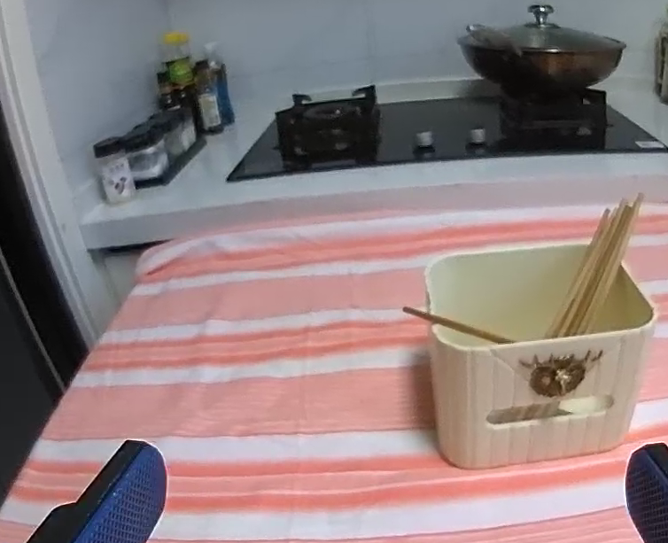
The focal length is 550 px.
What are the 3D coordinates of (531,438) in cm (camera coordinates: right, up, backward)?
(14.6, -12.5, -37.7)

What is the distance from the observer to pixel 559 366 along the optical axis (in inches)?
13.36

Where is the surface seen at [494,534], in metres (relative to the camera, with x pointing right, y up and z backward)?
(0.110, -0.187, -0.344)

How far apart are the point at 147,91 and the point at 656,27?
121.3cm

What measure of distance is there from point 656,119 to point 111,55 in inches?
43.26

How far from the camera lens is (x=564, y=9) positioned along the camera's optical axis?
3.638 feet

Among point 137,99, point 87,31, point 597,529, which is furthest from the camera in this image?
point 137,99

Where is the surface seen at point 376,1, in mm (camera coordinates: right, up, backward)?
(86, 628, -1162)

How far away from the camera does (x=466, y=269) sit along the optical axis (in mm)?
448

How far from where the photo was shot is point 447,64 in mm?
1219

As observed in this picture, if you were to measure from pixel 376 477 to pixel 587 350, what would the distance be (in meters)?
0.190

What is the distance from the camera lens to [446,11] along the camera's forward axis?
1.154 metres

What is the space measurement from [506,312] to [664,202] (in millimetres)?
456

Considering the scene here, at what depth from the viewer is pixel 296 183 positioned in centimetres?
83.6

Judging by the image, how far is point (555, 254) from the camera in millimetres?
435

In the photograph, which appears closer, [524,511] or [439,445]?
[524,511]

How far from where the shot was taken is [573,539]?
0.323 m

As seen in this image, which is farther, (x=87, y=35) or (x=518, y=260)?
(x=87, y=35)

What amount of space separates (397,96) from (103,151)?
2.290 feet

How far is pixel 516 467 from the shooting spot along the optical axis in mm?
392

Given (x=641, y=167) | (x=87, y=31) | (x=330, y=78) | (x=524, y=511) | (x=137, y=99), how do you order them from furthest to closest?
1. (x=330, y=78)
2. (x=137, y=99)
3. (x=87, y=31)
4. (x=641, y=167)
5. (x=524, y=511)

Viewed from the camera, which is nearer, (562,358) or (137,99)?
(562,358)

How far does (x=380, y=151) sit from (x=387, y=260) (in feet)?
0.972
